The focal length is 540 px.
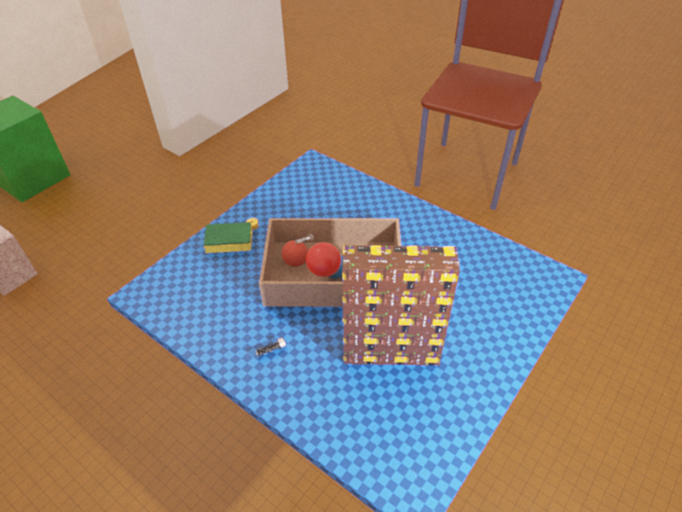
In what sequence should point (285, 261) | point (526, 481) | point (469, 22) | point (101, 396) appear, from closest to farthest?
point (285, 261)
point (526, 481)
point (101, 396)
point (469, 22)

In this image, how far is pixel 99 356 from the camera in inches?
78.57

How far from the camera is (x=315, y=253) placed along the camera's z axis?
3.682ft

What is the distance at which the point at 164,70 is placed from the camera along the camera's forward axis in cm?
253.4

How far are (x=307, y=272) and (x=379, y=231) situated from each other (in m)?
0.20

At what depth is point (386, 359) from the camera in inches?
41.60

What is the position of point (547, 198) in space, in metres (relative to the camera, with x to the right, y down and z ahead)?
(0.983, -0.274, 2.579)

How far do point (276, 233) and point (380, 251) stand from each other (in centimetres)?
44.8

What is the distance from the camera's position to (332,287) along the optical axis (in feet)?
3.69

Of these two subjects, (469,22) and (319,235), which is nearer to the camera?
(319,235)

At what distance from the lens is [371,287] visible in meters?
0.90

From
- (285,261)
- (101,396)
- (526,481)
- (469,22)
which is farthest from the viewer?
(469,22)

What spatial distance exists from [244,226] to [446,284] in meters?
0.59

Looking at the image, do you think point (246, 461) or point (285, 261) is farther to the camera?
point (246, 461)

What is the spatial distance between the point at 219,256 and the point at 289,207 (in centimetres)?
23.0

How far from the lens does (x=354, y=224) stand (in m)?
1.26

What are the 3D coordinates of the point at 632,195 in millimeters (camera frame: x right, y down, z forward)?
(1387, -286, 2585)

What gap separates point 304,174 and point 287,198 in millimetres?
108

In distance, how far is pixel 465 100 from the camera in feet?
7.63

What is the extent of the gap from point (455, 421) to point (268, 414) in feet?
1.12

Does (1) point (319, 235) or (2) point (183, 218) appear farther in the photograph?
(2) point (183, 218)

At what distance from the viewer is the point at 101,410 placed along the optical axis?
1846 millimetres

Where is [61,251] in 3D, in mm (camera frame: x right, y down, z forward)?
(-1222, -21, 2373)
